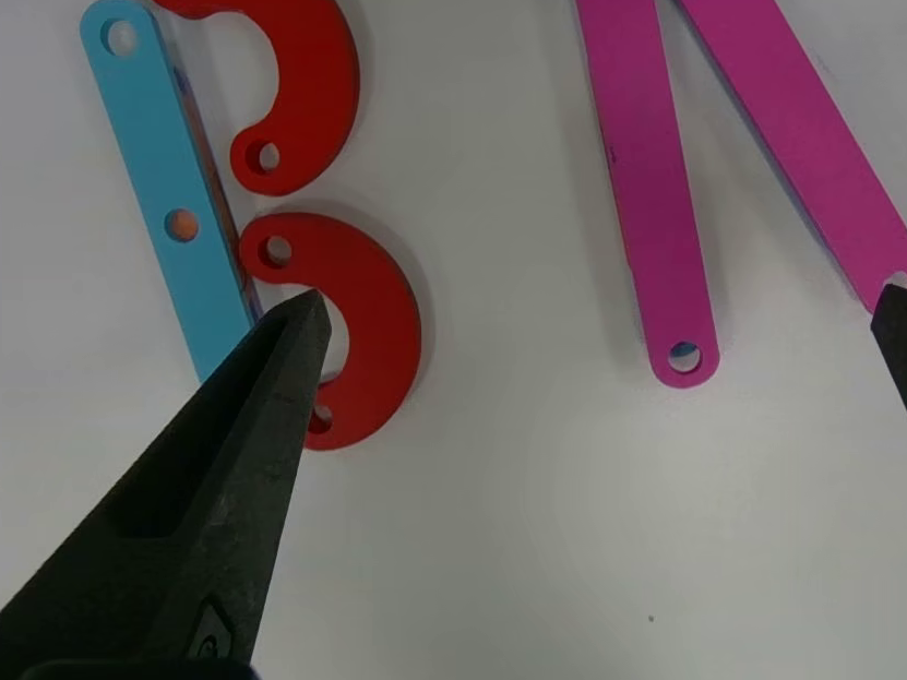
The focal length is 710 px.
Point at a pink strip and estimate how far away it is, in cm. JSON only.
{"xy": [854, 200], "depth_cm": 19.0}
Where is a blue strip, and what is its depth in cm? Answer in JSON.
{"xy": [136, 78], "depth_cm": 18.7}
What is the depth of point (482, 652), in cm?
23.6
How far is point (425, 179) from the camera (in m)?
0.202
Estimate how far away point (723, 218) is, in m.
0.203
